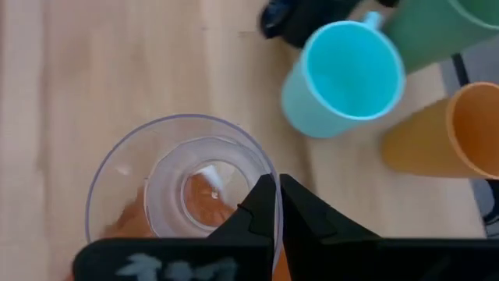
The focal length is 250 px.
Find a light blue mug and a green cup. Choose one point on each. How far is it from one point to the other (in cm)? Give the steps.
Light blue mug: pixel (345, 80), depth ≈ 26.1 cm
Green cup: pixel (433, 27), depth ≈ 21.0 cm
Gap in the image plane ≈ 6.4 cm
Depth gap = 26.1 - 21.0 = 5.1 cm
Straight-line distance = √(gap in the image plane² + depth gap²) = √(6.4² + 5.1²) = 8.2 cm
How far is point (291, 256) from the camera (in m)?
0.08
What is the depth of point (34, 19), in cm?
30.6
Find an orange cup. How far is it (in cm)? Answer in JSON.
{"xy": [442, 144], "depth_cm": 19.8}
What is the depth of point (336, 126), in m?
0.22
